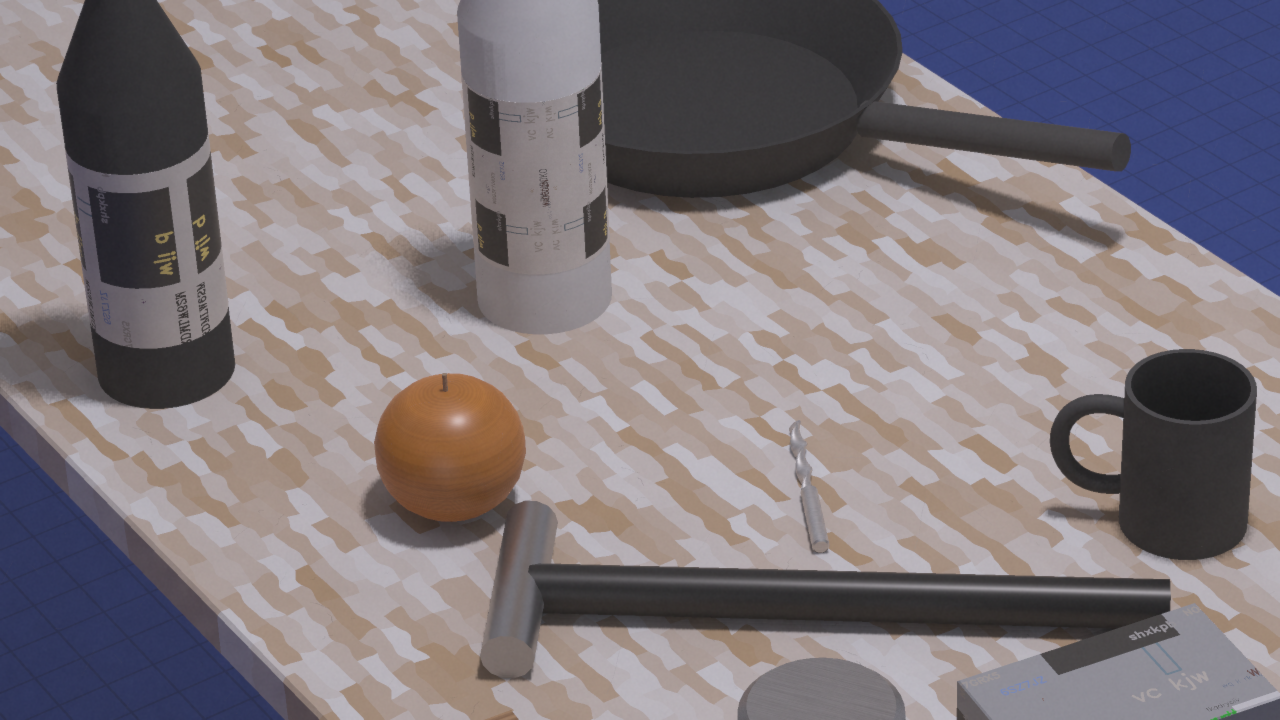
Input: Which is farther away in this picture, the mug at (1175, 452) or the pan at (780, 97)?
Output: the pan
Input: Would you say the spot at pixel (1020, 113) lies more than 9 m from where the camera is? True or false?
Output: false
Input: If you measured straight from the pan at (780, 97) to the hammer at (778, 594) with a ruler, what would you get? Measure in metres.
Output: 0.51 m
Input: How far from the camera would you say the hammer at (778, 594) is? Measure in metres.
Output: 1.87 m
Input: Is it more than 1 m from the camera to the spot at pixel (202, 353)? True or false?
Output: true
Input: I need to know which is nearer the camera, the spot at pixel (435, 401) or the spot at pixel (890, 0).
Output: the spot at pixel (435, 401)
